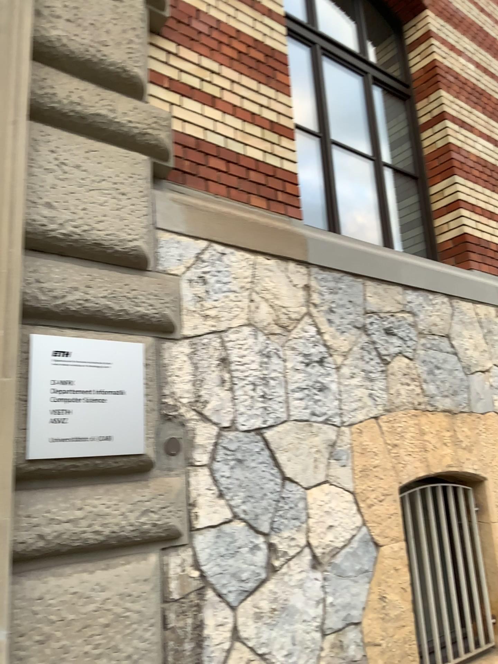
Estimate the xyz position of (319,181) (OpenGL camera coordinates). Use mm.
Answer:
(467, 941, -3611)

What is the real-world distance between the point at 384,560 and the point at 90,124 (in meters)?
2.39

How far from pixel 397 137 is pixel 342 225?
3.94 feet

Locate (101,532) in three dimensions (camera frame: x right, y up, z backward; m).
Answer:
(-0.48, -0.68, -1.81)

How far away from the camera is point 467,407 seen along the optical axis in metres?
3.49

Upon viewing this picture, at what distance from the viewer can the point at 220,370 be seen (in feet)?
7.75

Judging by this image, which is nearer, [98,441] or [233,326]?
[98,441]

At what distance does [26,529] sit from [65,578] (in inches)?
7.9

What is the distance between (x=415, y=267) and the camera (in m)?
3.47

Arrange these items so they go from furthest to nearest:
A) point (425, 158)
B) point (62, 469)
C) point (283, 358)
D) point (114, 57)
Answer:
point (425, 158) > point (283, 358) > point (114, 57) > point (62, 469)

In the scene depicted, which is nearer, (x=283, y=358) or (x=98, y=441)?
(x=98, y=441)

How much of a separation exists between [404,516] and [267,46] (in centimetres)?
282

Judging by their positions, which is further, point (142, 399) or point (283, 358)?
point (283, 358)

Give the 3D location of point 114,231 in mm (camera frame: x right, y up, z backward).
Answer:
(-512, 360, -2104)

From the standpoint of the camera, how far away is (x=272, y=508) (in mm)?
2361

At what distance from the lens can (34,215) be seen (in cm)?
191

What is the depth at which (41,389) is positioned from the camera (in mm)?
1767

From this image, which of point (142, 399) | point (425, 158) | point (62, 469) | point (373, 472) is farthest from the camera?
point (425, 158)

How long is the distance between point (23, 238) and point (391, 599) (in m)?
2.32

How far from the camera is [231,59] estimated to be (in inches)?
119

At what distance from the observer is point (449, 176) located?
170 inches

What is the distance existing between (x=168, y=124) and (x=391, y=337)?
5.55 ft

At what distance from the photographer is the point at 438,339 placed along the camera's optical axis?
348cm
